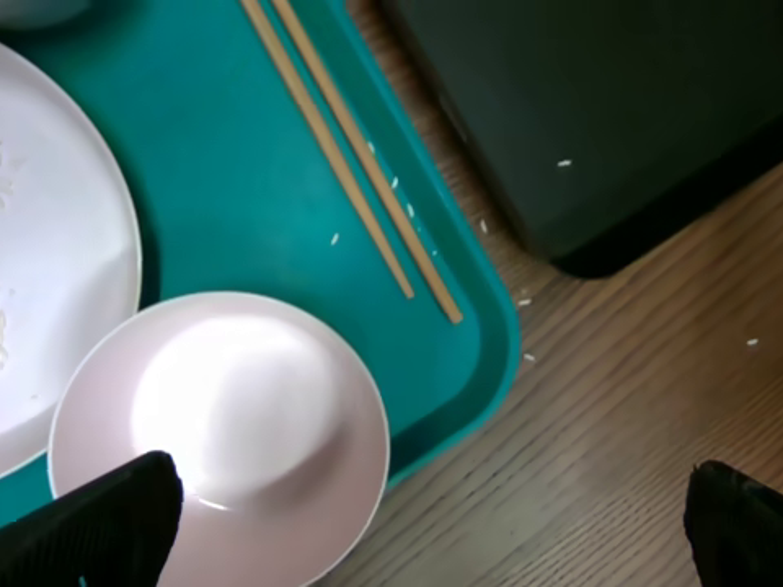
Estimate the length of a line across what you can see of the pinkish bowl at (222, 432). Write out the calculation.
Actual size ≈ 11.9 cm
Edges: (49, 439), (389, 439)
Size in the image = 389 − 49 = 340 px
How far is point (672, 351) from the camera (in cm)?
27.5
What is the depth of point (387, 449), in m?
0.201
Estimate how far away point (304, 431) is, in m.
0.239
